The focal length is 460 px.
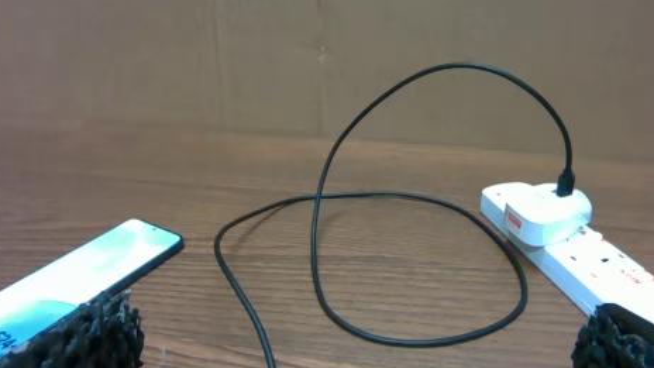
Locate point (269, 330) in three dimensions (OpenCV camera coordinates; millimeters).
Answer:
(-40, 106, 342)

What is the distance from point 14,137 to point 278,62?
1.300 feet

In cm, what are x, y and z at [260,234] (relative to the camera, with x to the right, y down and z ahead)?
(-6.2, 4.8, 44.9)

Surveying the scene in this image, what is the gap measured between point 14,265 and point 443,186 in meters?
0.42

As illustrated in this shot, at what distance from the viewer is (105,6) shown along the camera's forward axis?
0.65 meters

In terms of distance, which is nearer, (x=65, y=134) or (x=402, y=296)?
(x=402, y=296)

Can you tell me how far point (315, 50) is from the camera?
1.984ft

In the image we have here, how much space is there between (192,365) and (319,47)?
42.1 cm

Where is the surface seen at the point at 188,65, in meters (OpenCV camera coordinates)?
(-0.196, -0.169, 0.662)

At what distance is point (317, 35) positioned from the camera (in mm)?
595

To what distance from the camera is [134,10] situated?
646 millimetres

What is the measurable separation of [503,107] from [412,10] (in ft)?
0.56

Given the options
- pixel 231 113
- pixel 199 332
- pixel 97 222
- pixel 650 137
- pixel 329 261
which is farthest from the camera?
pixel 231 113

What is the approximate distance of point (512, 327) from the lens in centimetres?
32.9

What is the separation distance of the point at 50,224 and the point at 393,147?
40.0 cm

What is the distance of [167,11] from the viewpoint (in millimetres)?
635

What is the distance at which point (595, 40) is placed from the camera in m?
0.51

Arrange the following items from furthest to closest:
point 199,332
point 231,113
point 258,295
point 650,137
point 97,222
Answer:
point 231,113, point 650,137, point 97,222, point 258,295, point 199,332

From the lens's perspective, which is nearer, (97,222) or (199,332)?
(199,332)

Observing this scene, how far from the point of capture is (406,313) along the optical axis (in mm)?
349

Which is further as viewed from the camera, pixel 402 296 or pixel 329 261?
pixel 329 261

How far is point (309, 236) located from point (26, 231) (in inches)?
10.87

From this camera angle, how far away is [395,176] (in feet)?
1.78
